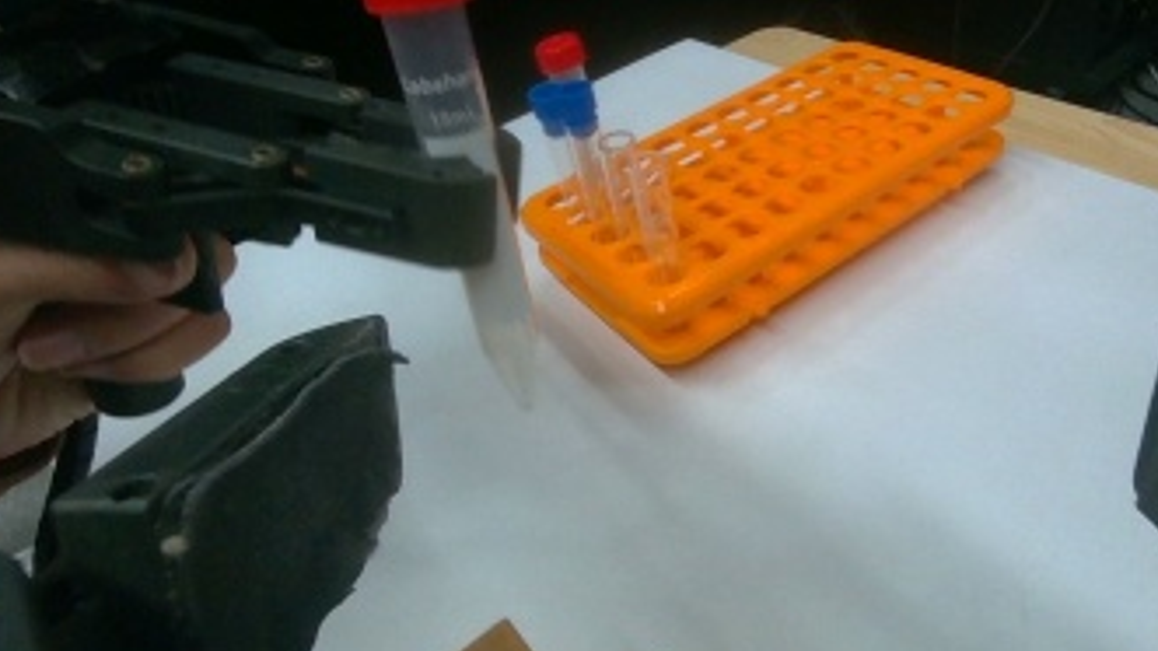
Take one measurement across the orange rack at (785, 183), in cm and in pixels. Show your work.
Actual size: about 24.7 cm
Opposite edges: (577, 298), (996, 81)
Size in pixels = sqrt((996 - 577)^2 + (298 - 81)^2) = 472 px
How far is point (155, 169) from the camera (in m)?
0.146
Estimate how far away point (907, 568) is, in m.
0.255
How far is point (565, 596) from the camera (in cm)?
26.7
